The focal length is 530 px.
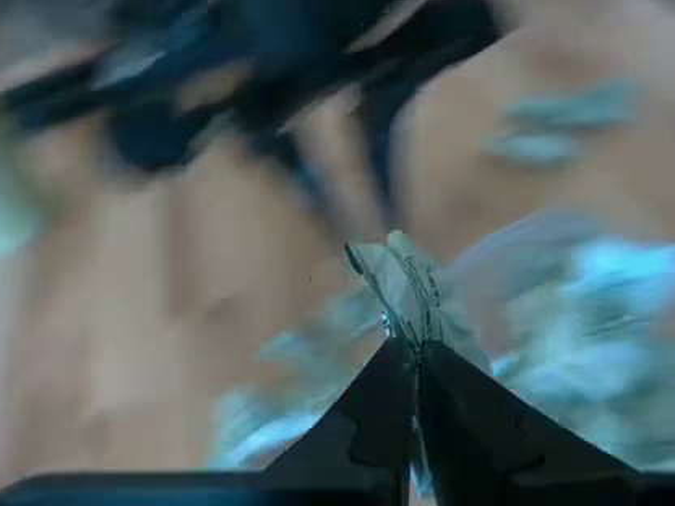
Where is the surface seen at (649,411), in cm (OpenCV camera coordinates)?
(11.6, 5.8, 18.5)

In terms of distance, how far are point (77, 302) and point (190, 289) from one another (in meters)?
0.077

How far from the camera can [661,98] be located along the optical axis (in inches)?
12.23

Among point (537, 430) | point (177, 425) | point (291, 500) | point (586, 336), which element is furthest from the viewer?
point (177, 425)

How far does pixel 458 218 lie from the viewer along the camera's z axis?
293 millimetres

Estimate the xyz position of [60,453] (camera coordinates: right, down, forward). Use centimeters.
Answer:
(-13.6, 9.9, 26.2)

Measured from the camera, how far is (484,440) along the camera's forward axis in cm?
6.4

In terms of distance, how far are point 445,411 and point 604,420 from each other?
0.140 m

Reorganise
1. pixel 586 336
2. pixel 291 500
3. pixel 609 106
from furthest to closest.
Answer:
pixel 609 106
pixel 586 336
pixel 291 500

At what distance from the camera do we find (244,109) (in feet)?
0.730

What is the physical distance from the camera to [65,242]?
0.374m

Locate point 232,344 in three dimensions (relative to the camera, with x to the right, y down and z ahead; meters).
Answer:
(-0.054, 0.048, 0.277)

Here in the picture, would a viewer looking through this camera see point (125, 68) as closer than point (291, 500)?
No

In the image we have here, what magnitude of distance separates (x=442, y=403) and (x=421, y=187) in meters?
0.246

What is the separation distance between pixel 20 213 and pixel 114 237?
0.073m

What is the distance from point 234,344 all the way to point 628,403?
0.609 ft

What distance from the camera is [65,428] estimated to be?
270mm

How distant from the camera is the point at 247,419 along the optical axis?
235 millimetres

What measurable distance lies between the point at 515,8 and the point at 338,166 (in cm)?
21.1

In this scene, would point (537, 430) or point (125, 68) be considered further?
point (125, 68)

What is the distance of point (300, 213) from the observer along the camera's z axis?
1.080ft

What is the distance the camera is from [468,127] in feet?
1.117

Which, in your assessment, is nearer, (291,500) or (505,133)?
(291,500)
